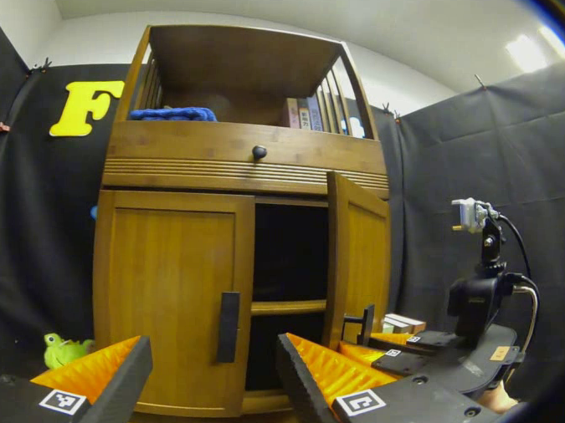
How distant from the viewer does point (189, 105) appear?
0.866 metres

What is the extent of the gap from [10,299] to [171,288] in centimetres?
74.4

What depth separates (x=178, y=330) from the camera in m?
0.395

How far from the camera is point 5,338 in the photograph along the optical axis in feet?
1.439

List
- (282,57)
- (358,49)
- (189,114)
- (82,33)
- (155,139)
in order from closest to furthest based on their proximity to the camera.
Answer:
(155,139), (189,114), (282,57), (82,33), (358,49)

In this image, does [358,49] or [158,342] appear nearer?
[158,342]

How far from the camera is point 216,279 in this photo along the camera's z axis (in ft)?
1.410

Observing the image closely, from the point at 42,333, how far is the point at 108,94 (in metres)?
1.089

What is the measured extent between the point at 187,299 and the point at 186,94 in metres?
0.835

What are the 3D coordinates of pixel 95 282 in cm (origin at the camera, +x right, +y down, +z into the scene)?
(-30.6, 14.1, 35.3)

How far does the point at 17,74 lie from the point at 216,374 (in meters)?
1.439

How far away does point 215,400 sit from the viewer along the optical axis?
39.0 centimetres

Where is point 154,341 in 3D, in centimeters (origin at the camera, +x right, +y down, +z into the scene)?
(-20.8, 26.4, 37.8)

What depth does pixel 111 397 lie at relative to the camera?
0.061 meters

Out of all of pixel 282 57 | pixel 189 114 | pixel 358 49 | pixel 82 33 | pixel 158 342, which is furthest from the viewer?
pixel 358 49

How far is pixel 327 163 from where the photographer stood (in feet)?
1.690

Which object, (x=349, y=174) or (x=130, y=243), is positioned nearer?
(x=130, y=243)

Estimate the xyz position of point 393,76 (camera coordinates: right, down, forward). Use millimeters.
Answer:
(939, -1143, 1712)

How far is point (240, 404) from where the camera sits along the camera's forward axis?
40.0cm

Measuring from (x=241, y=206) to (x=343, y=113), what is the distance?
0.498 meters

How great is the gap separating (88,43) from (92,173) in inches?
42.18

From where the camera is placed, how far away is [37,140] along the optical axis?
25.35 inches

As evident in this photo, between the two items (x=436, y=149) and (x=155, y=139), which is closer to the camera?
(x=155, y=139)
